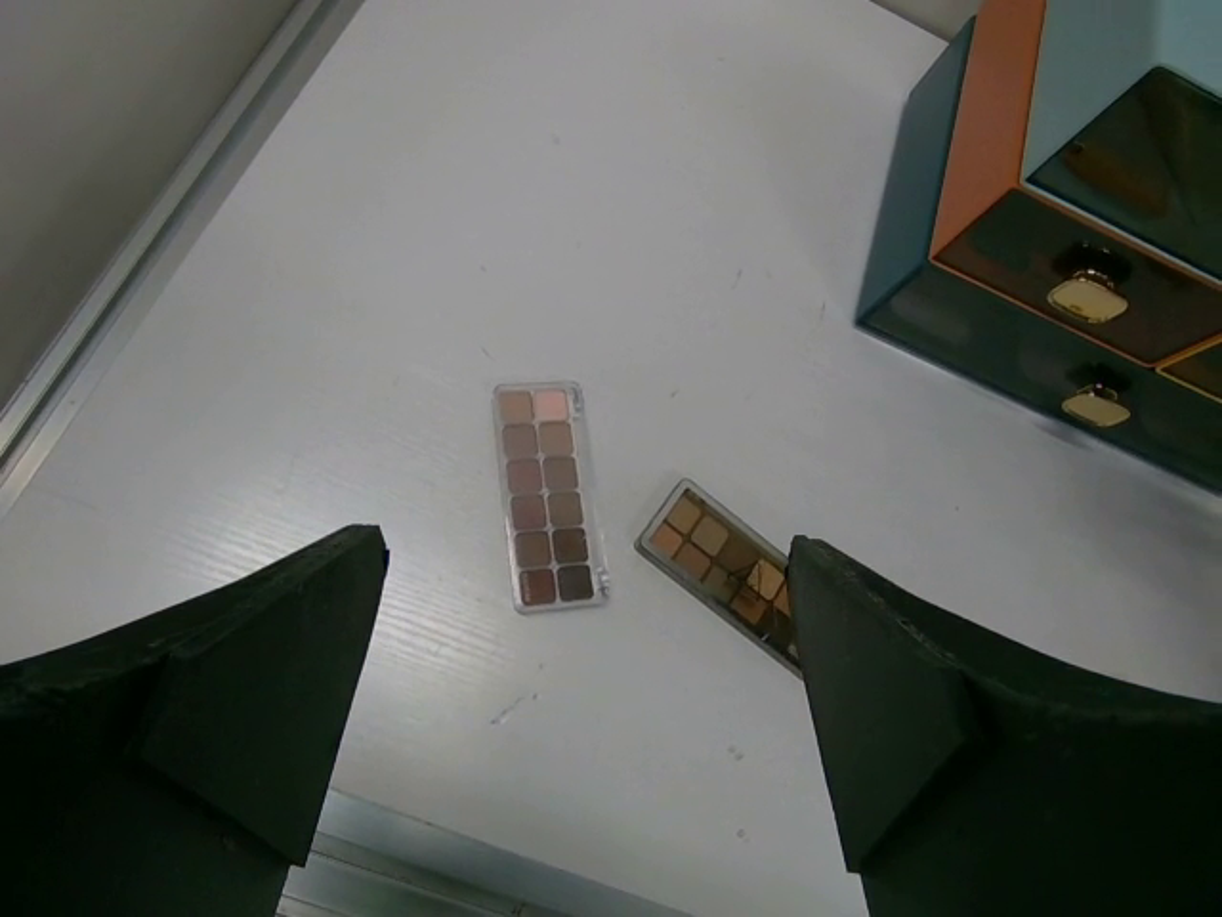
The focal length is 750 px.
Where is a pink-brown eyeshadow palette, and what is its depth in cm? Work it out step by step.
Position in the image: (558, 568)
Endpoints: (538, 384), (562, 608)
Size in pixels = sqrt((562 - 538)^2 + (608 - 384)^2) = 225 px
Real size ≈ 13.0 cm
Distance from the camera = focal length * real size / size in pixels = 750 * 13.0 / 225 = 43.3 cm
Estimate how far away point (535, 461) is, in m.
0.427
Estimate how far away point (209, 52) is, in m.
0.469
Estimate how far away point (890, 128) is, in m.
0.585
